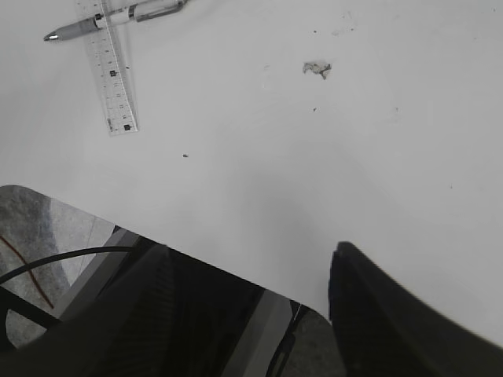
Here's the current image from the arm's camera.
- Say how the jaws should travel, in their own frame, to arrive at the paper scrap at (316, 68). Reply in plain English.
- 0.063 metres right, 0.018 metres up and 0.240 metres forward.
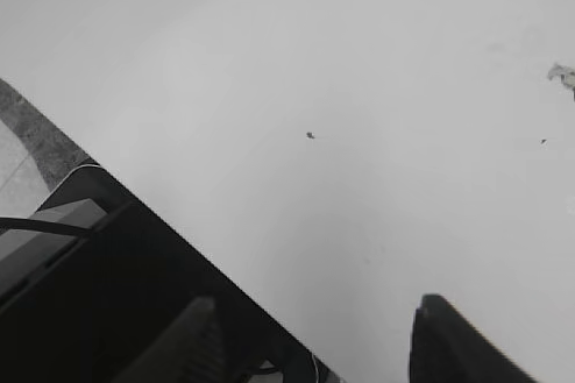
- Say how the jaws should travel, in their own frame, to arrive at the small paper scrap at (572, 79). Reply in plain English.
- 0.142 metres right, 0.002 metres up and 0.200 metres forward.
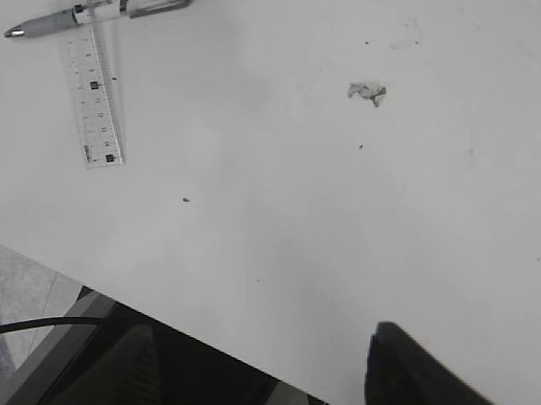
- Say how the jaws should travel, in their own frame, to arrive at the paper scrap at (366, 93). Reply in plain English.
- 0.074 metres right, 0.016 metres up and 0.239 metres forward.
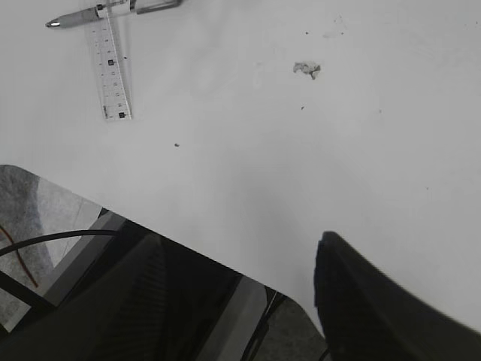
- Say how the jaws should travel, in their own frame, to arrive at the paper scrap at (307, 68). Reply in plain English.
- 0.067 metres right, 0.015 metres up and 0.240 metres forward.
